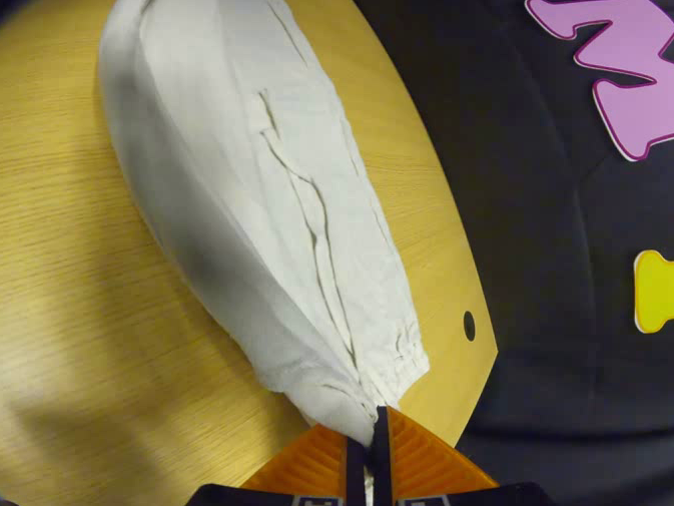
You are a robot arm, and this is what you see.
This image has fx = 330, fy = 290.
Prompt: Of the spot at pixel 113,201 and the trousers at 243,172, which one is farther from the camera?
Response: Looks like the trousers at 243,172.

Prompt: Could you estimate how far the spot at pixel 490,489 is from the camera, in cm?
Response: Approximately 5.4 cm.

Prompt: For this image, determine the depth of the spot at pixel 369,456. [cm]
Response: I'd say 8.9 cm.

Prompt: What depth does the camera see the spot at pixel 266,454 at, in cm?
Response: The depth is 16.9 cm.

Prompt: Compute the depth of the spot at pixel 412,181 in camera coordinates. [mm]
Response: Depth: 448 mm.

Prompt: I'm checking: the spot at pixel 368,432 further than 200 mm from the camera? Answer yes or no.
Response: no

